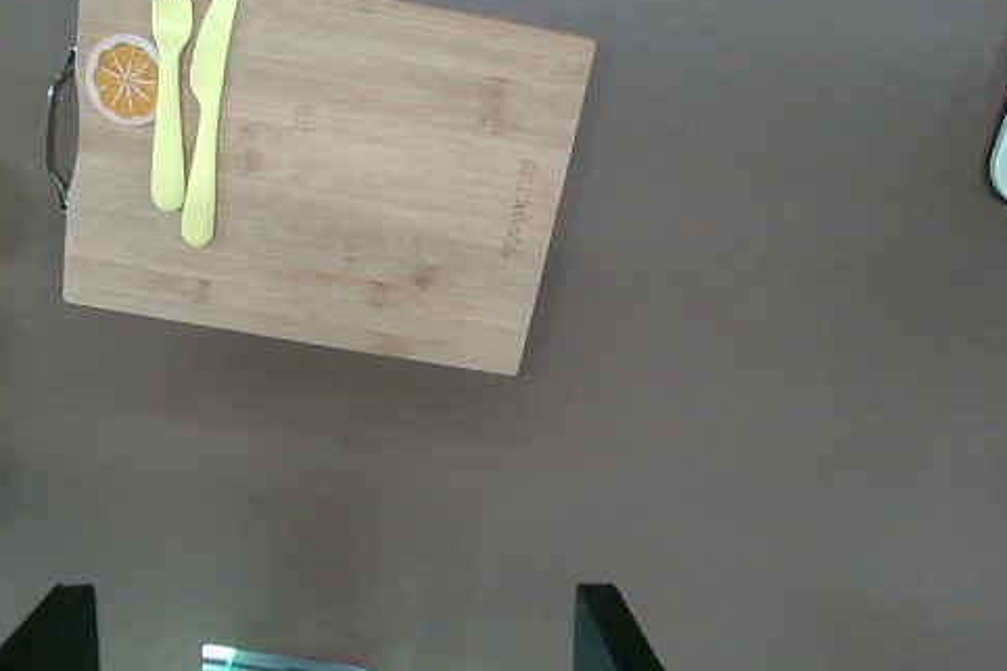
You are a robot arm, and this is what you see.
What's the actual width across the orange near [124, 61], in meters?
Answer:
0.046 m
